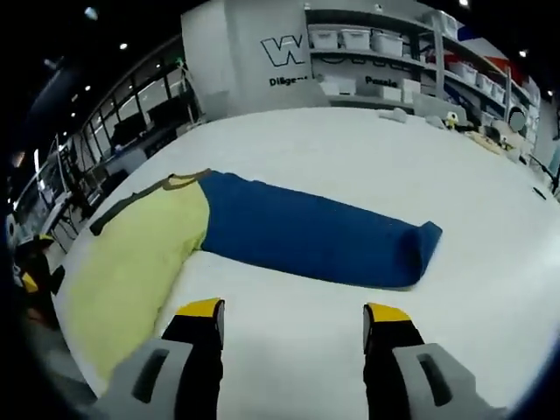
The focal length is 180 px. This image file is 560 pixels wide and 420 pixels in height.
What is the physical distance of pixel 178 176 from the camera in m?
0.376

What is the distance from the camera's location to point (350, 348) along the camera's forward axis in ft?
0.373

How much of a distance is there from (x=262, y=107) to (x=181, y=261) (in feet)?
8.648

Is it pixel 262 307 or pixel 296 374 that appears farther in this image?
pixel 262 307

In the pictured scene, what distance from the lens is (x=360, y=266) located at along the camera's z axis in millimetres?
166

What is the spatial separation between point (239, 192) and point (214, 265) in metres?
0.129

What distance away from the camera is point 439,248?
164mm

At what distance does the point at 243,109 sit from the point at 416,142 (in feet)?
8.287

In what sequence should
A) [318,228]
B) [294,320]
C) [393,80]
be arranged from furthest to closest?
1. [393,80]
2. [318,228]
3. [294,320]

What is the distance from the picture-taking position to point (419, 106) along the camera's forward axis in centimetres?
69.7

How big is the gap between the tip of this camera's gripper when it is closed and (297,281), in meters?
0.039

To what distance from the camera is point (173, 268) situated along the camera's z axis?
18.3 cm

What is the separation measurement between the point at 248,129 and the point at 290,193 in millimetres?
481

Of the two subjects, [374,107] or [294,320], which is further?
[374,107]

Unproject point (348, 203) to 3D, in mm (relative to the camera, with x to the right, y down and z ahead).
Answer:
(79, -21, 239)

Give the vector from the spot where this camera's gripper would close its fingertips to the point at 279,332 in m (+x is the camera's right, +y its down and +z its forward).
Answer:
(-0.020, 0.038, 0.005)

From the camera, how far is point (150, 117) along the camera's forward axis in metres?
2.456

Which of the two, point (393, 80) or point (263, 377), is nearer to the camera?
point (263, 377)

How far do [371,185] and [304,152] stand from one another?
0.172 meters

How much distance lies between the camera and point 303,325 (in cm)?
13.4

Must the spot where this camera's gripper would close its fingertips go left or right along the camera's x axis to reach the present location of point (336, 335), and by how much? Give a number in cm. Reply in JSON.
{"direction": "right", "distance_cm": 2.6}

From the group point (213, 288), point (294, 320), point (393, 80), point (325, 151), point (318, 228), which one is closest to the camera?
point (294, 320)

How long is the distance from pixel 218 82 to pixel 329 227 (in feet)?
8.328

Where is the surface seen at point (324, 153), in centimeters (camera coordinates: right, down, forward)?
(7.2, -13.8, 36.6)

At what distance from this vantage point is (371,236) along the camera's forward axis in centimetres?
19.1

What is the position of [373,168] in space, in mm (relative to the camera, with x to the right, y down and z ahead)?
(151, -93, 304)

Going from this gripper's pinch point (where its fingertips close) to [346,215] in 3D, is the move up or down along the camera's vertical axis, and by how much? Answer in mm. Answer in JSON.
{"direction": "up", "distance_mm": 60}
